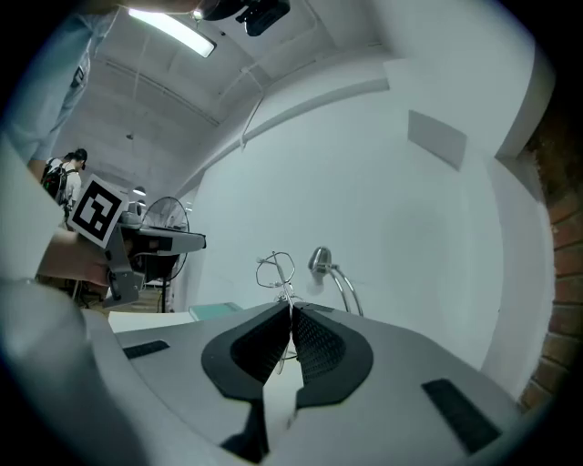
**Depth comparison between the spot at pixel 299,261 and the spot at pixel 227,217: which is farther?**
spot at pixel 227,217

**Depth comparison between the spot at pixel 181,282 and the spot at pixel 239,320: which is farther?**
spot at pixel 181,282

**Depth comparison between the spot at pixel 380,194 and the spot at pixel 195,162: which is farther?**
spot at pixel 195,162

